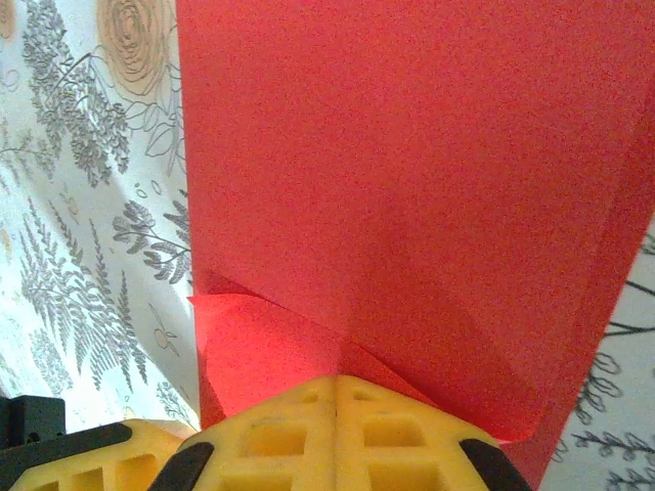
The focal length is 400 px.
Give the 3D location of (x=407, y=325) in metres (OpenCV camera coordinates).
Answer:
(0.015, 0.016, 0.079)

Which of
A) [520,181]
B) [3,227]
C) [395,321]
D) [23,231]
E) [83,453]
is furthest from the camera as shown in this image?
[3,227]

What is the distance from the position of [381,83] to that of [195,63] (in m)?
0.054

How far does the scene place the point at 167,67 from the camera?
0.107m

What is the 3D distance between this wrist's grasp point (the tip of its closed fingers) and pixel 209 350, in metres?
0.050

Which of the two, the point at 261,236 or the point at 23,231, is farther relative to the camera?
the point at 23,231

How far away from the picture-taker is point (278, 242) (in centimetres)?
9.6

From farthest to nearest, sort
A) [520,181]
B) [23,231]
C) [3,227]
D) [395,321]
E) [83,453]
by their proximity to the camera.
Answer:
[3,227], [23,231], [83,453], [395,321], [520,181]

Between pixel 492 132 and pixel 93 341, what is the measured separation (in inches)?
8.03

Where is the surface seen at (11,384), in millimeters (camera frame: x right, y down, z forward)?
(-285, 124, 353)

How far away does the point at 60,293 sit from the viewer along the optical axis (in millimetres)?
208

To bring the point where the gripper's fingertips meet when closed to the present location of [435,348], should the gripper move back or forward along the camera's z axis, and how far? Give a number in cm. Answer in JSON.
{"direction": "back", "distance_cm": 1.7}

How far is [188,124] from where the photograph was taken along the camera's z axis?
0.107 metres

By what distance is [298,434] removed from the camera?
0.072 meters

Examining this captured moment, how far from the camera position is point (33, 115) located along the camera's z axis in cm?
17.4

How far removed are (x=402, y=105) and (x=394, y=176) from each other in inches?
0.48

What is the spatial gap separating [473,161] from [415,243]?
0.018m

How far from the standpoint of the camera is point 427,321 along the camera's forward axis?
0.249ft

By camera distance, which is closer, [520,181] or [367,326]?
[520,181]

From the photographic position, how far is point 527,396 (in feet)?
0.221

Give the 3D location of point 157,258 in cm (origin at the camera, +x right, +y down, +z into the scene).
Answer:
(-5.9, 0.4, 13.5)

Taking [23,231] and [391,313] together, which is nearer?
[391,313]

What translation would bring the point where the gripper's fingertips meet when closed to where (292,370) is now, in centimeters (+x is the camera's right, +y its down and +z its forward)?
(-1.1, -0.3, 1.0)

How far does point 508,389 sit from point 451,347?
0.012 metres

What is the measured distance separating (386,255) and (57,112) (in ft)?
0.505

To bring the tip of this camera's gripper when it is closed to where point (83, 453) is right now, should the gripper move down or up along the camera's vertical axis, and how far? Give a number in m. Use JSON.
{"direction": "down", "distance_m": 0.023}

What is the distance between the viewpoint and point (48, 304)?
0.745 feet
